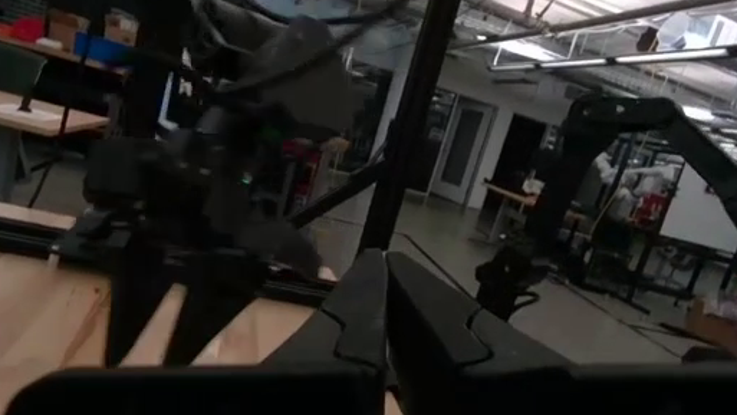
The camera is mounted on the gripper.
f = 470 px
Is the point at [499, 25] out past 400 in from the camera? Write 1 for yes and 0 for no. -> 0
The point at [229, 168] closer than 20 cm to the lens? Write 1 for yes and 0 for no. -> 0
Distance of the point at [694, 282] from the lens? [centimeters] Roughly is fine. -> 451 cm, roughly.
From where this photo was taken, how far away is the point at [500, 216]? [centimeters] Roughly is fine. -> Approximately 538 cm.
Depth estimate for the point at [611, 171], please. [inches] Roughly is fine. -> 180 in, roughly.
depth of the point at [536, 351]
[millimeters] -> Roughly 63 mm from the viewpoint.
